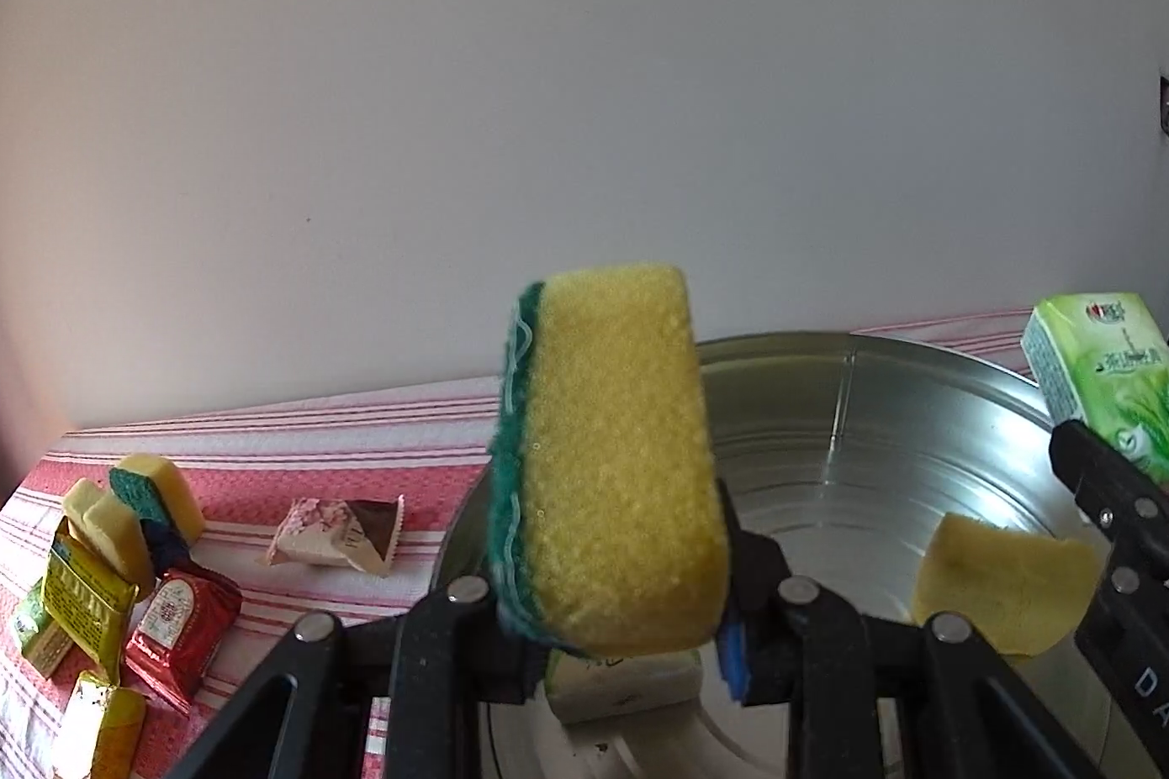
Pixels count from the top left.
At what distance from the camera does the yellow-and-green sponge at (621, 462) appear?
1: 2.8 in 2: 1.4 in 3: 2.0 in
1
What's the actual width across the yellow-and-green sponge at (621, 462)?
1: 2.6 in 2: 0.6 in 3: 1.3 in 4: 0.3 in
3
